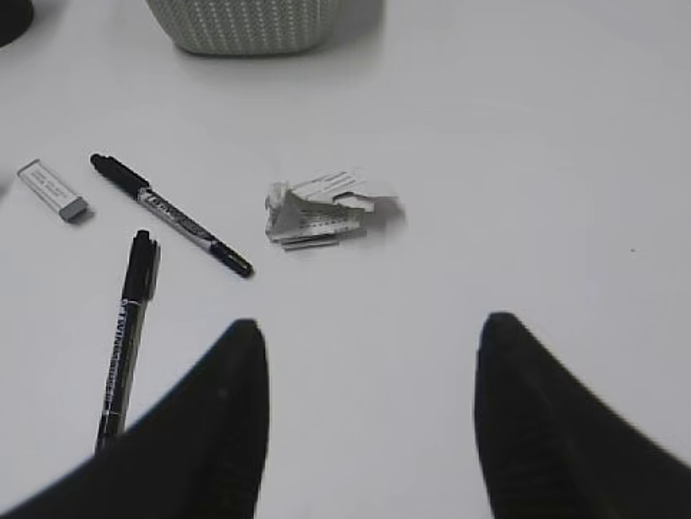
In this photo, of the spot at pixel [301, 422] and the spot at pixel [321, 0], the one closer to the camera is the spot at pixel [301, 422].
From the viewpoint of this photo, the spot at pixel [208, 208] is 43.2 centimeters away.
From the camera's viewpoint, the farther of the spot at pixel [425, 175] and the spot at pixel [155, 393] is the spot at pixel [425, 175].
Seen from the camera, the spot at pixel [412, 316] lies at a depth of 38.1 centimeters.
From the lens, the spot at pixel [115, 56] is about 51.6 centimeters away.
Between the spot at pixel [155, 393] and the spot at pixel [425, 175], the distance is 20.2 centimeters.
